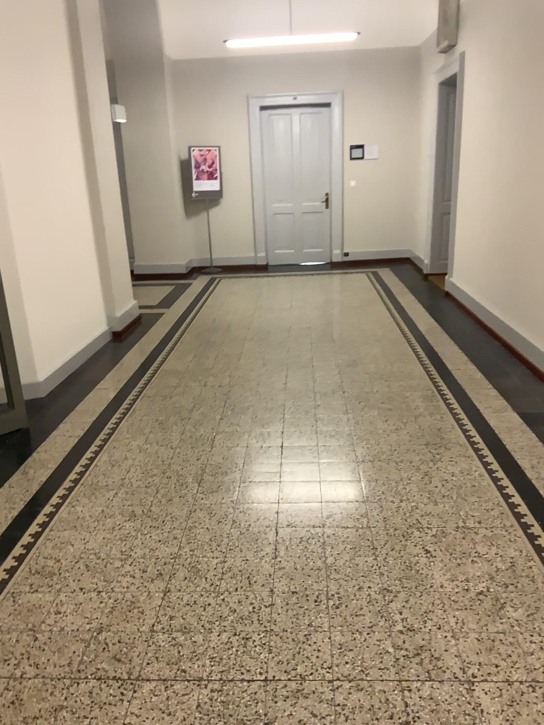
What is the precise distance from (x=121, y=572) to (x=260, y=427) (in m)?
1.41

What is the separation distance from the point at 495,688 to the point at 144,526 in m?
1.52

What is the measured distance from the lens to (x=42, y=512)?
277cm

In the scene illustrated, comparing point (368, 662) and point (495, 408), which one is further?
point (495, 408)

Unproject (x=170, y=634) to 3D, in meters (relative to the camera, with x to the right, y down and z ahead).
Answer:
(-0.34, 0.94, 2.01)

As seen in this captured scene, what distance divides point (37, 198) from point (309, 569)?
10.8 feet

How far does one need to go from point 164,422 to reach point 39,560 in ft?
4.54

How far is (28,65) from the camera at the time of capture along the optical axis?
4.13m

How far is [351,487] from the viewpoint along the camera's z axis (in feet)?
9.49

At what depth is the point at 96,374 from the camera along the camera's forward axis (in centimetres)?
467

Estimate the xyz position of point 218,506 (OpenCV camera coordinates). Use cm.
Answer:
(-24, 70, 277)

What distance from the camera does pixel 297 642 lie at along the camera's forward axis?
1.95 m

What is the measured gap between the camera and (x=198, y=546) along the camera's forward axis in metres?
2.49

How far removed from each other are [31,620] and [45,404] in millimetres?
2176

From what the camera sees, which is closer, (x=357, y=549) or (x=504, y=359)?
(x=357, y=549)

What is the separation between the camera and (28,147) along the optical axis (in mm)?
4137

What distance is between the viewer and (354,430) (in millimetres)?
3500

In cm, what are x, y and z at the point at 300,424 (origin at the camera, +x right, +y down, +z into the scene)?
(18, 42, 360)

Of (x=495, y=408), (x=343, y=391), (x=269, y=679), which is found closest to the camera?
(x=269, y=679)

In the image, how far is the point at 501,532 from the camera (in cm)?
247

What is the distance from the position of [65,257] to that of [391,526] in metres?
3.42

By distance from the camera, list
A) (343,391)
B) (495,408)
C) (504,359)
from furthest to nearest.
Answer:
(504,359), (343,391), (495,408)
